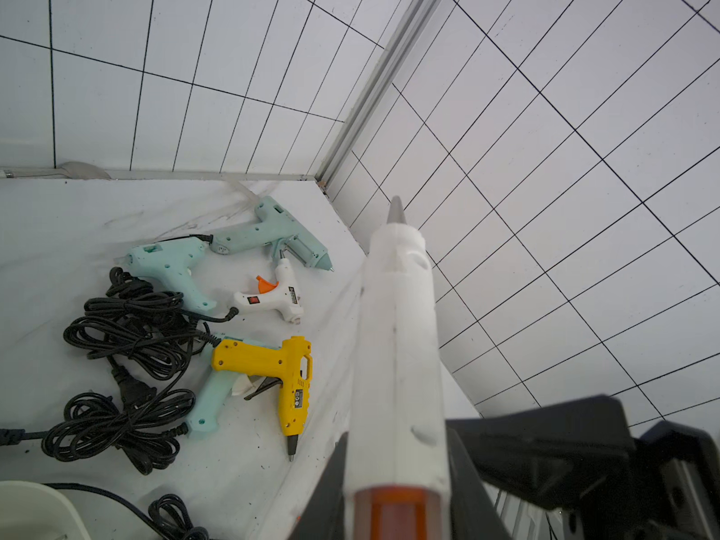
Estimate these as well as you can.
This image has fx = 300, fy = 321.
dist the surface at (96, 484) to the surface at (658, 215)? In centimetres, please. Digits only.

72.6

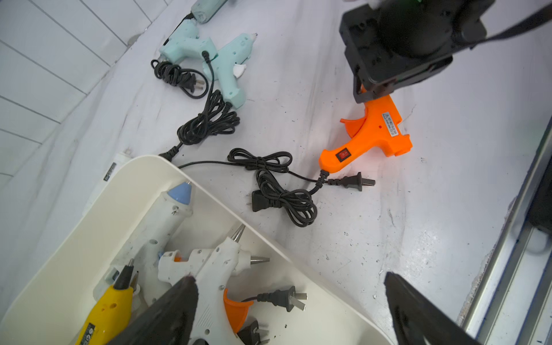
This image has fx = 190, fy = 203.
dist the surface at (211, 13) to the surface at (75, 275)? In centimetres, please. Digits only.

45.0

